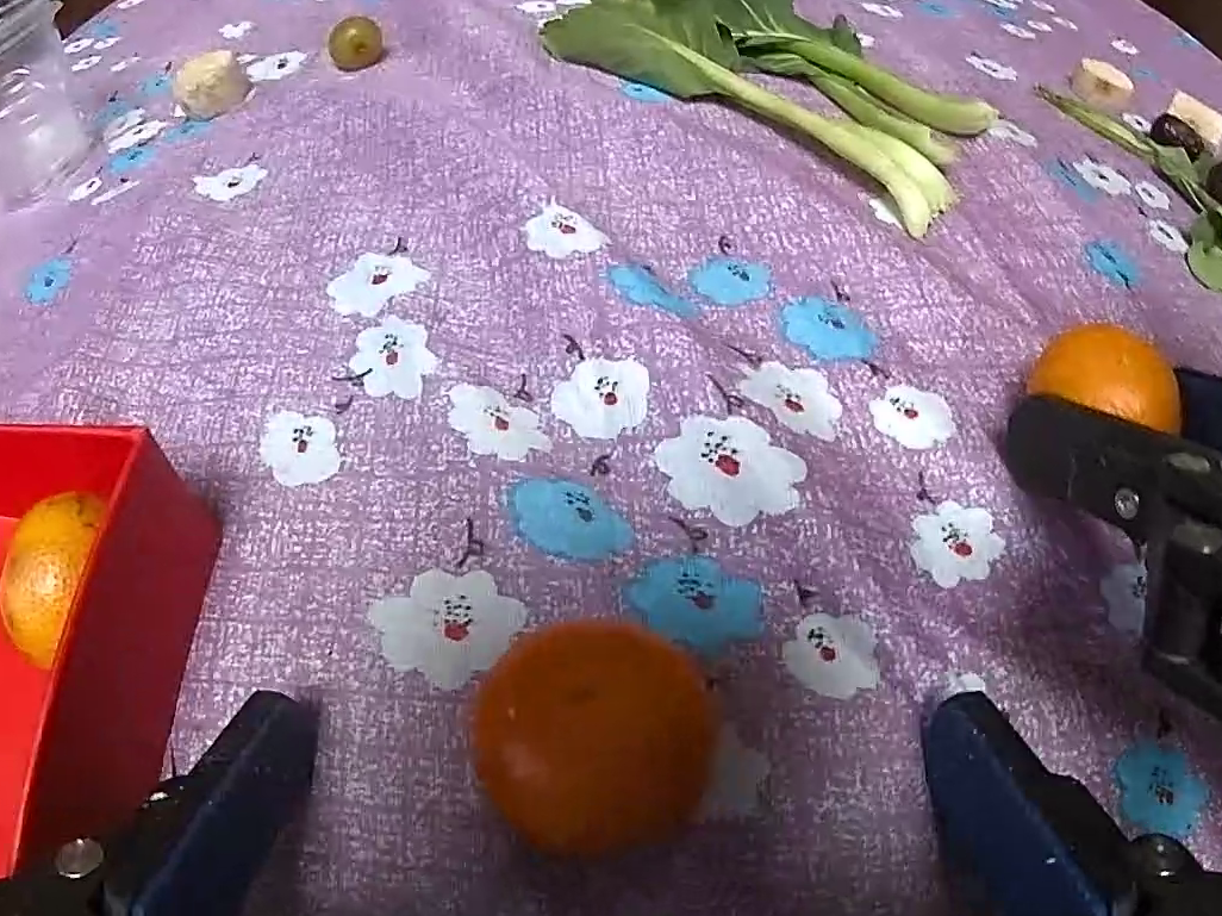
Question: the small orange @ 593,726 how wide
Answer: That'd be about 3.2 centimetres.

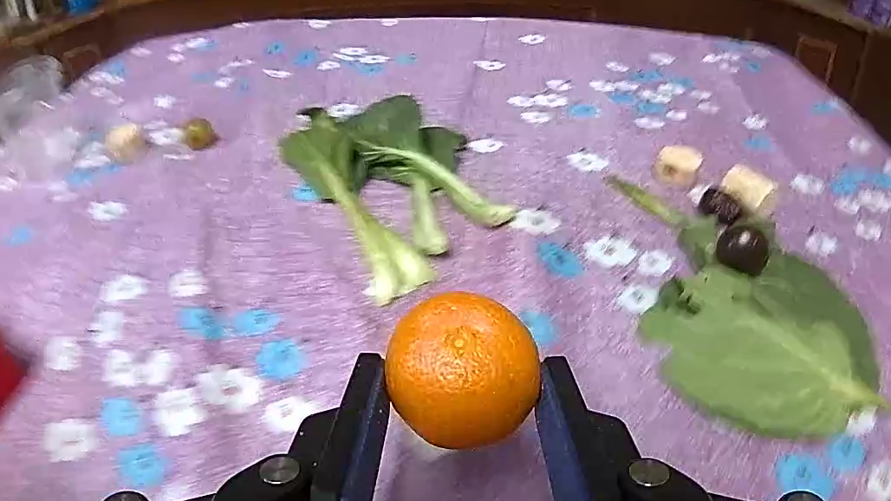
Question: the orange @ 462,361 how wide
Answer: That'd be about 3.3 centimetres.

